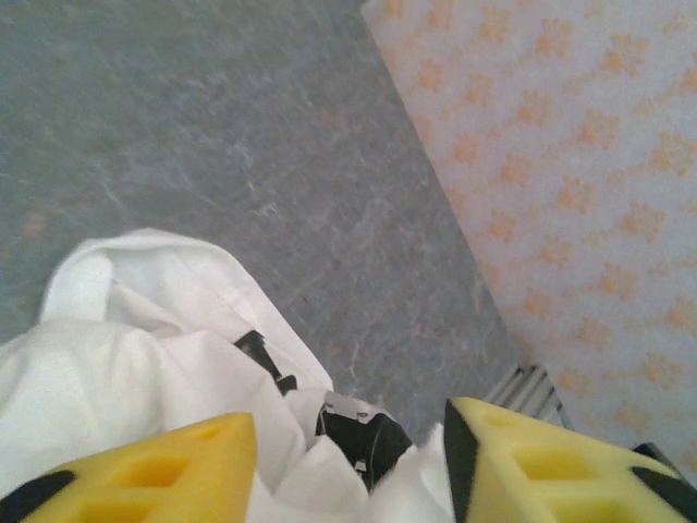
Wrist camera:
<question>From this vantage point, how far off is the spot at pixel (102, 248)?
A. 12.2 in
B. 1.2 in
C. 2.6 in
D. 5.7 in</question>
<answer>A. 12.2 in</answer>
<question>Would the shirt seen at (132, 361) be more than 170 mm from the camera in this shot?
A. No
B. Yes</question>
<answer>B. Yes</answer>
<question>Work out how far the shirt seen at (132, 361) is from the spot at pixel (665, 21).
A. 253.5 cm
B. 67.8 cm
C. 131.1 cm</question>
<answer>B. 67.8 cm</answer>
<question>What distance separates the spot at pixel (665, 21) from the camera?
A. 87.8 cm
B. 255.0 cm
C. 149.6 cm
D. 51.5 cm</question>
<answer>D. 51.5 cm</answer>
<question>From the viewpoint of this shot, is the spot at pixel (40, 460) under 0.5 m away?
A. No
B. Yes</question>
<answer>B. Yes</answer>
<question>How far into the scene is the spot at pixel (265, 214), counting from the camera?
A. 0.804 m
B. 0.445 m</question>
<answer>B. 0.445 m</answer>
